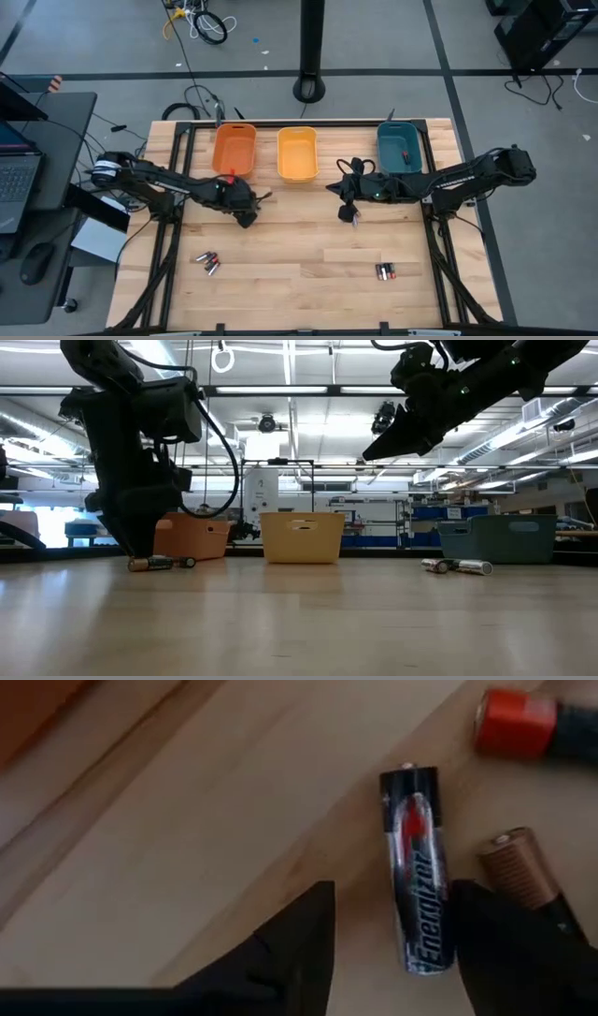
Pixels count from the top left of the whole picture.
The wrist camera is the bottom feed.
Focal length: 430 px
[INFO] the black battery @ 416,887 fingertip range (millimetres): 10
